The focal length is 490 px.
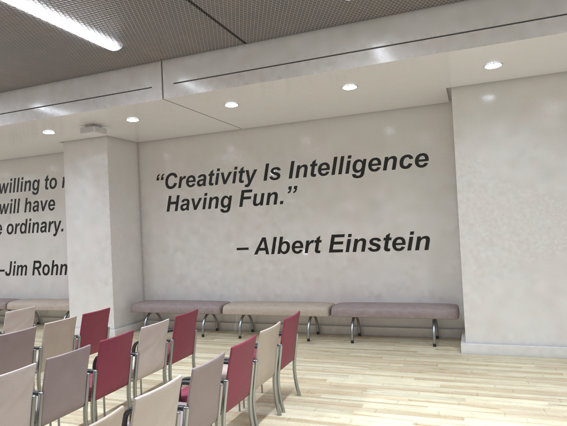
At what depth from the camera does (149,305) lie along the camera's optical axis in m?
8.63

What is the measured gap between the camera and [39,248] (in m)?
10.3

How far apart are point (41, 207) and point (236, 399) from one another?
26.7ft

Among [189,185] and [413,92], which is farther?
[189,185]

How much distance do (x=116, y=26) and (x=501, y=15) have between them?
4.00m

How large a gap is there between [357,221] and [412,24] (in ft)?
11.1

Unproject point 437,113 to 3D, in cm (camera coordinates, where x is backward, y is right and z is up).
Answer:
(-742, 233, 150)

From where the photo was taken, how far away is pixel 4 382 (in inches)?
129

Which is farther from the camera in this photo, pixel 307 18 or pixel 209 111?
pixel 209 111

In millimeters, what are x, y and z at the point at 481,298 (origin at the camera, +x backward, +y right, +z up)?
(-6399, 2580, -1109)

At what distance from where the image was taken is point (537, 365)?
5764 millimetres

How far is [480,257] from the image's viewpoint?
6.41 metres

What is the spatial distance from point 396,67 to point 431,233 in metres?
2.90

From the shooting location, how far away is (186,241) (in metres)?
9.01

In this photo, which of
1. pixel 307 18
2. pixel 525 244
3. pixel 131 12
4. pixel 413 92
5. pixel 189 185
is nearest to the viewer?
pixel 131 12

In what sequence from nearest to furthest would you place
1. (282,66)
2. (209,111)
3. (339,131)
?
(282,66) < (209,111) < (339,131)

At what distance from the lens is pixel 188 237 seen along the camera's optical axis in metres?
8.99

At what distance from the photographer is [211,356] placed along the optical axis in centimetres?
688

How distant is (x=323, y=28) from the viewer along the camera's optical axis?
5593 millimetres

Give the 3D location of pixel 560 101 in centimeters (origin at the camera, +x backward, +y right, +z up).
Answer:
(-608, 343, 138)

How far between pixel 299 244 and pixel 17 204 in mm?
6446

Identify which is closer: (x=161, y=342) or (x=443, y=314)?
(x=161, y=342)

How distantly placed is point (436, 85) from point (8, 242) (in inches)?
366
